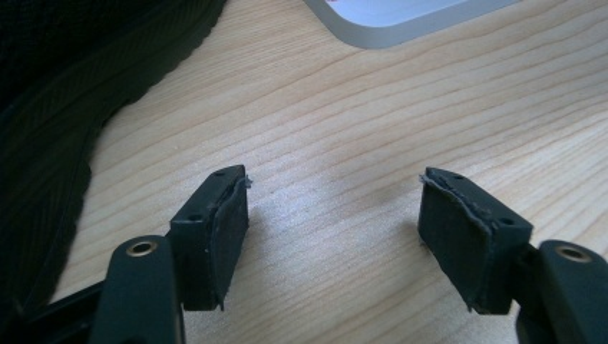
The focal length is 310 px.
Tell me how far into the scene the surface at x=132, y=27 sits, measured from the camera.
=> From the viewpoint of this photo, the surface at x=132, y=27 is 17.2 cm away.
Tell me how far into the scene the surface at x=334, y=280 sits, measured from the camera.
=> From the viewpoint of this photo, the surface at x=334, y=280 is 13.6 cm away.
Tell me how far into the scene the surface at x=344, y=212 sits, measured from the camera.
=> From the viewpoint of this photo, the surface at x=344, y=212 is 15.3 cm away.
